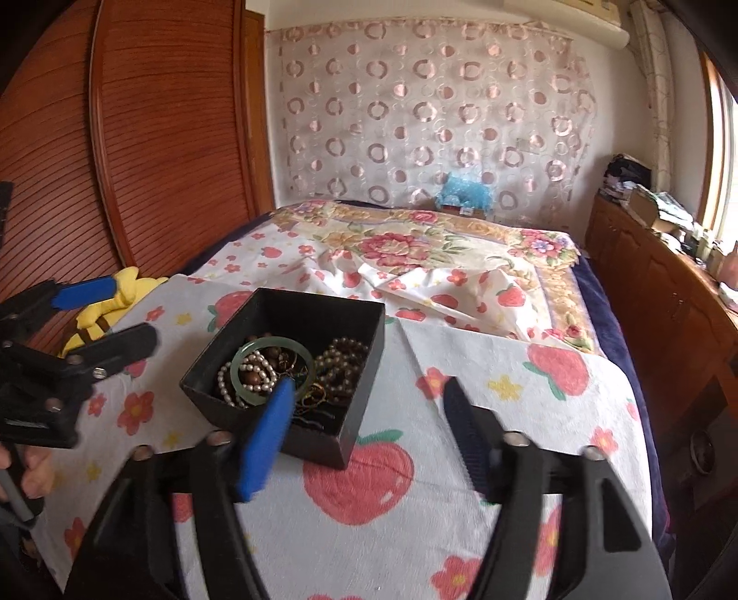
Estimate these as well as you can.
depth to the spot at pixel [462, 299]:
79.2 cm
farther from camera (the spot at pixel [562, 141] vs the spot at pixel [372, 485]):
the spot at pixel [562, 141]
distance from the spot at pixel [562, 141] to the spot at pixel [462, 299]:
154.2 cm
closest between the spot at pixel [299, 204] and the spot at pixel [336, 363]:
the spot at pixel [336, 363]
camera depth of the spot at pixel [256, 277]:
82.0 cm
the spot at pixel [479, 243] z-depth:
108.8 cm
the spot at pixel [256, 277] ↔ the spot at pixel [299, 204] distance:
71.9 cm
